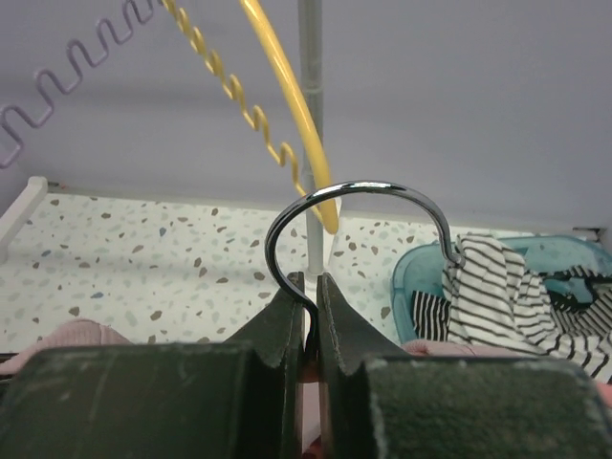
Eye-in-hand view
i need the depth for pixel x=578, y=143 23.8 inches
What's the depth to pixel x=148, y=163? 28.4 inches
How far away does pixel x=143, y=304 sit from the point where this was shot? 23.7 inches
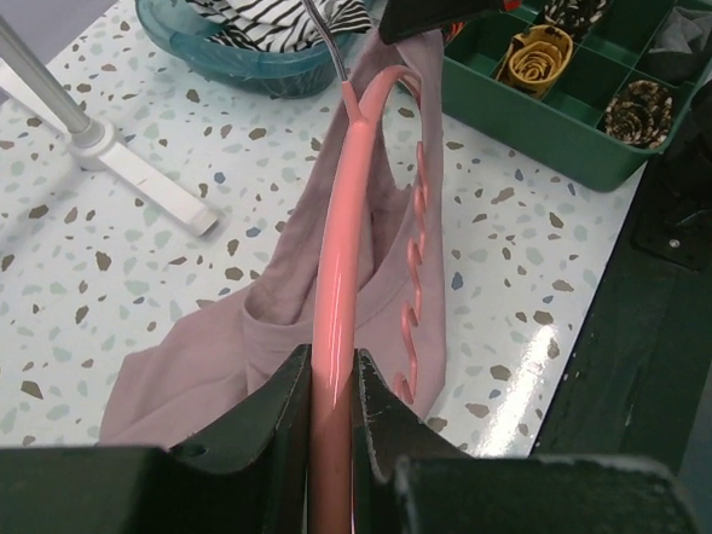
i need the depth for pixel x=57, y=248 19.3 inches
What's the depth to pixel x=378, y=272? 17.0 inches
How far away does pixel x=200, y=377 sit from the point where this was shot? 16.6 inches
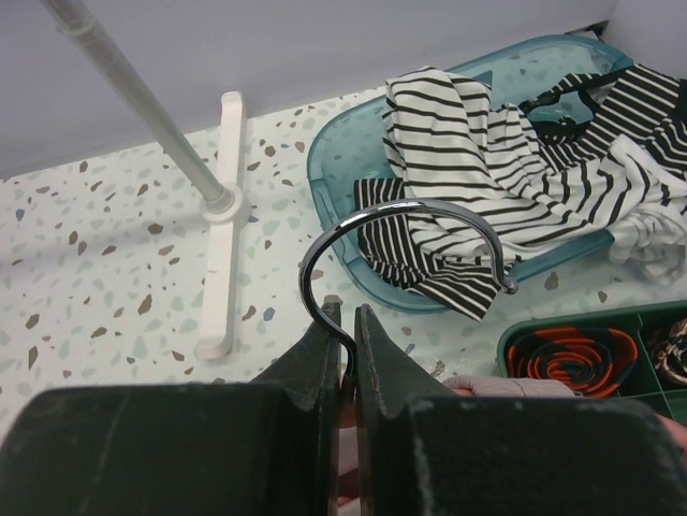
i need the depth for pixel x=375, y=49 22.7 inches
What's the depth to pixel x=493, y=200? 16.9 inches
How far away does pixel x=94, y=106 sit from the point where this was shot? 22.5 inches
